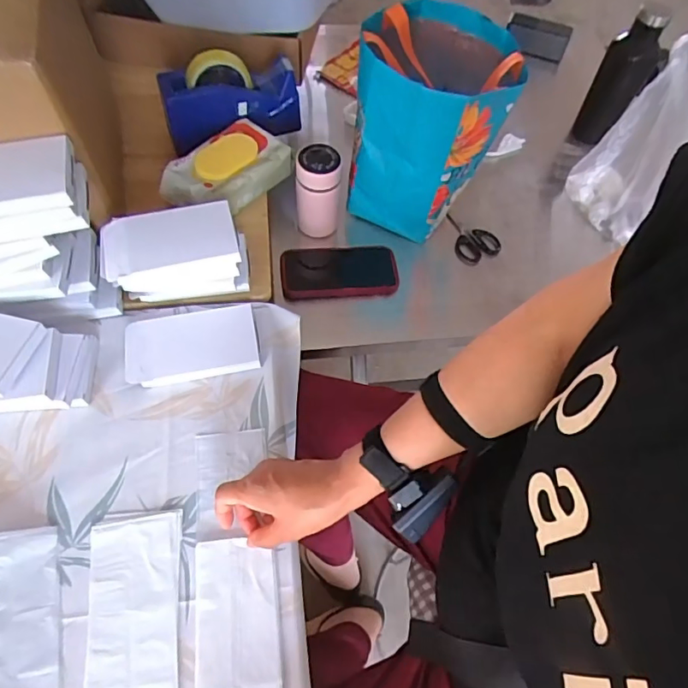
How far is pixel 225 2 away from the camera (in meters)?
0.839

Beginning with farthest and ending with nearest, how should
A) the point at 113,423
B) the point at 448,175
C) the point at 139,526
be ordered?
the point at 448,175
the point at 113,423
the point at 139,526

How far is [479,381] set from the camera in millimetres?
406

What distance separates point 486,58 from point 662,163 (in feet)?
1.028

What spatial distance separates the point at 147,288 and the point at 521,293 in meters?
0.536

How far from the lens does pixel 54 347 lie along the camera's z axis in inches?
22.59

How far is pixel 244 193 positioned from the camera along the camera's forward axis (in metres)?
0.729

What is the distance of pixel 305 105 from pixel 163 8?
0.982ft

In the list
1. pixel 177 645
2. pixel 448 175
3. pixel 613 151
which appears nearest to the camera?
pixel 177 645

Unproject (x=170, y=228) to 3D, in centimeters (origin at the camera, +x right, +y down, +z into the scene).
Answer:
(-21.1, -14.1, 61.2)

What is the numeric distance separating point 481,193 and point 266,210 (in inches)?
14.62

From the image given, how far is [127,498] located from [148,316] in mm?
234

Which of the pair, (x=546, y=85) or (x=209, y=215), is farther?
(x=546, y=85)

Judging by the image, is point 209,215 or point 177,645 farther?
point 209,215

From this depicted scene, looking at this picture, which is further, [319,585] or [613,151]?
[319,585]

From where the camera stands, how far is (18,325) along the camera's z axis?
21.95 inches

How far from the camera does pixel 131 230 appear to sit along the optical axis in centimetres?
60.5

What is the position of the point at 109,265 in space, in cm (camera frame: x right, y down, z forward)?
(-27.0, -9.0, 58.2)

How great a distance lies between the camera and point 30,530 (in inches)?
20.02

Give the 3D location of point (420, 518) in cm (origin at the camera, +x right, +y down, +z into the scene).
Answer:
(6.7, 15.2, 43.8)

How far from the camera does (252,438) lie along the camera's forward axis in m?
0.582

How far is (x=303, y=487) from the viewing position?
46.0cm

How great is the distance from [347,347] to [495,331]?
322 millimetres
